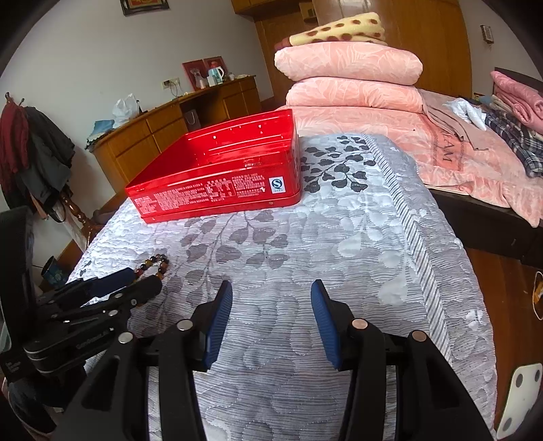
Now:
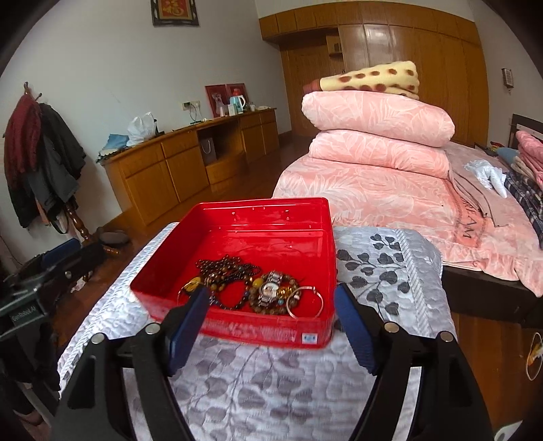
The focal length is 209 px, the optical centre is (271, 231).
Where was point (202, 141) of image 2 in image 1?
[185, 113]
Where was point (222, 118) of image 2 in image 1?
[202, 90]
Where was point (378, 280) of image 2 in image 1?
[344, 159]
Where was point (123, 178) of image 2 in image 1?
[113, 158]
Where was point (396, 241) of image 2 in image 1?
[362, 139]
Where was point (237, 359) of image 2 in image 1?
[217, 225]
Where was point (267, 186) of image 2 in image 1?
hidden
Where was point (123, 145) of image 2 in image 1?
[109, 128]
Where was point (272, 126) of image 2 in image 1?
[253, 92]
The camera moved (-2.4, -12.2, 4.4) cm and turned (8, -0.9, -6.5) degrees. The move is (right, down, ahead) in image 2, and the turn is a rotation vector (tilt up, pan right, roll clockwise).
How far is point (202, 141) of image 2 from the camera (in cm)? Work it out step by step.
Match in image 1: (185, 113)
Lens distortion: too large to triangulate
Estimated depth ≈ 174.4 cm
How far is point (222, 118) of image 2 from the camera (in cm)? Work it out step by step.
Match in image 1: (202, 90)
Lens distortion: too large to triangulate
Estimated depth ≈ 181.6 cm
